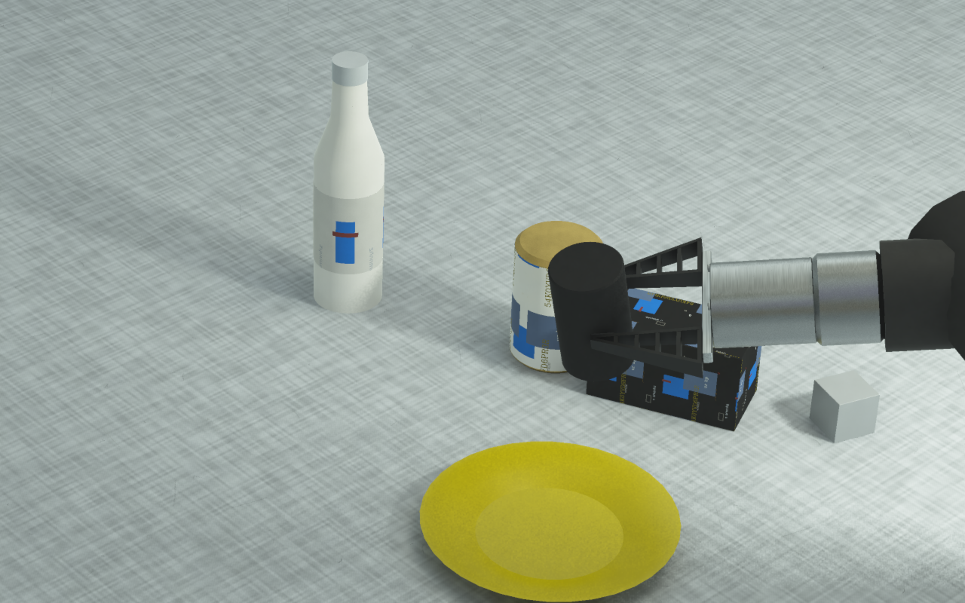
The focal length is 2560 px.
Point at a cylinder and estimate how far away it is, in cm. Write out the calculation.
Pixel: (589, 307)
Endpoints: (582, 243), (602, 381)
Size in the image = √((602 - 582)² + (381 - 243)²) = 139 px
Physical size ≈ 8.8 cm
Depth = focal length · physical size / size in the image = 2560 · 8.8 / 139 = 162.1 cm
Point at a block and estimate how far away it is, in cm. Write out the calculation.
Pixel: (844, 406)
Endpoints: (810, 415), (879, 397)
Size in the image = √((879 - 810)² + (415 - 397)²) = 71 px
Physical size ≈ 6.0 cm
Depth = focal length · physical size / size in the image = 2560 · 6.0 / 71 = 216.3 cm
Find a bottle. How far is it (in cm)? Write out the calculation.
Pixel: (348, 196)
Endpoints: (314, 182), (384, 182)
Size in the image = 384 - 314 = 70 px
Physical size ≈ 5.9 cm
Depth = focal length · physical size / size in the image = 2560 · 5.9 / 70 = 215.8 cm
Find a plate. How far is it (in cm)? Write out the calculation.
Pixel: (549, 521)
Endpoints: (420, 521), (680, 521)
Size in the image = 680 - 420 = 260 px
Physical size ≈ 19.9 cm
Depth = focal length · physical size / size in the image = 2560 · 19.9 / 260 = 195.9 cm
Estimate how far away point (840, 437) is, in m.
2.081
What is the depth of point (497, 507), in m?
1.988
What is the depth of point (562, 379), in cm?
214.5
